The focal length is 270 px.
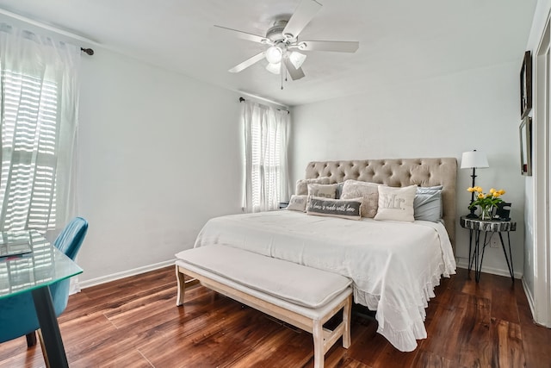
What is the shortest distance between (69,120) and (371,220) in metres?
3.24

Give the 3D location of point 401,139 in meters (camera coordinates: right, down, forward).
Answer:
(1.79, -0.64, 3.81)

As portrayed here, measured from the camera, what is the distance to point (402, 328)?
1.62m

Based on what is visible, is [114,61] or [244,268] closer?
[244,268]

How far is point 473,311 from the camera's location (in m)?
2.26

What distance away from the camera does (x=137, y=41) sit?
2643 millimetres

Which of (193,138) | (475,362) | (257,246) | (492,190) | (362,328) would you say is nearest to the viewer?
(475,362)

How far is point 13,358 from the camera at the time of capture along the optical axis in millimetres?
1654

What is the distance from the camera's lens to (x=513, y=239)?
3.02 m

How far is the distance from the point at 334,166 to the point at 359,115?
0.88 metres

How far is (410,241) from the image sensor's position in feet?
6.65

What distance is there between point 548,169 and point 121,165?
12.6ft

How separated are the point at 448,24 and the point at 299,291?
248cm

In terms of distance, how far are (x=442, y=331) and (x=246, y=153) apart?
327cm

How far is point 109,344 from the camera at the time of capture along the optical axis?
71.3 inches

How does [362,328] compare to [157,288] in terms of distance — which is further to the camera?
[157,288]

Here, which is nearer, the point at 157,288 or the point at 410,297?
the point at 410,297

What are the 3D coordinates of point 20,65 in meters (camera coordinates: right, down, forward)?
(-2.15, -0.99, 2.26)

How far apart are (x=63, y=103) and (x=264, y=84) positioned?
2.39 m

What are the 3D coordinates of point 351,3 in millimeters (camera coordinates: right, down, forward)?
(564, -1338, 1984)

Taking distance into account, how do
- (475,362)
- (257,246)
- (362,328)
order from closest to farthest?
(475,362)
(362,328)
(257,246)

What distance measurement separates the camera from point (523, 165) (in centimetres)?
272

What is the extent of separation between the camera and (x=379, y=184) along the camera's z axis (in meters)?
3.45
